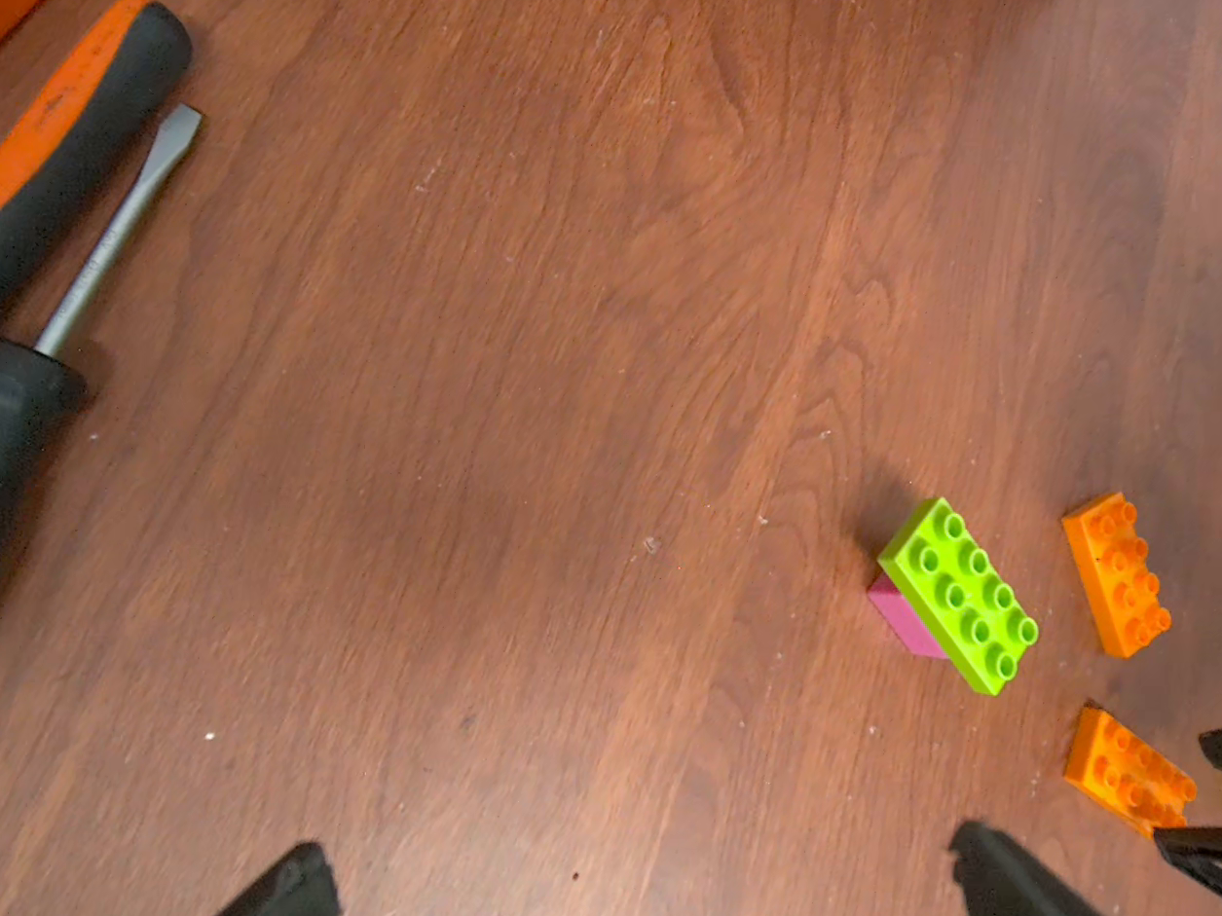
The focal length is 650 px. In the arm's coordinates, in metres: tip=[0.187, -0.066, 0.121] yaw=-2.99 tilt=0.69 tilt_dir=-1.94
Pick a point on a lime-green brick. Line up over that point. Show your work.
Lime-green brick: pixel (933, 559)
Spot straight below the gripper: (513, 706)
Gap right in the picture ≈ 0.141 m
Gap up in the picture ≈ 0.042 m
Picture right, in the arm's axes = (cos(yaw), sin(yaw)) = (cos(-2.99), sin(-2.99)) = (-0.989, -0.151)
Picture up, in the arm's axes = (-sin(yaw), cos(yaw)) = (0.151, -0.989)
Move = gap right × picture right + gap up × picture up = 0.141 × (-0.989, -0.151) + 0.042 × (0.151, -0.989) = (-0.133, -0.063) m
Target = tip + move = (0.187, -0.066) + (-0.133, -0.063) = (0.054, -0.129) m
Length of the move = √((-0.133)² + (-0.063)²) = 0.147 m
Lined up to begin with (within 0.02 m)? 0.147 ≥ 0.02, so no
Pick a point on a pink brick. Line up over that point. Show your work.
Pink brick: pixel (887, 596)
Spot straight below the gripper: (513, 706)
Gap right in the picture ≈ 0.135 m
Gap up in the picture ≈ 0.029 m
Picture right, in the arm's axes = (cos(yaw), sin(yaw)) = (cos(-2.99), sin(-2.99)) = (-0.989, -0.151)
Picture up, in the arm's axes = (-sin(yaw), cos(yaw)) = (0.151, -0.989)
Move = gap right × picture right + gap up × picture up = 0.135 × (-0.989, -0.151) + 0.029 × (0.151, -0.989) = (-0.129, -0.049) m
Target = tip + move = (0.187, -0.066) + (-0.129, -0.049) = (0.058, -0.115) m
Length of the move = √((-0.129)² + (-0.049)²) = 0.138 m
Lined up to begin with (within 0.02 m)? 0.138 ≥ 0.02, so no
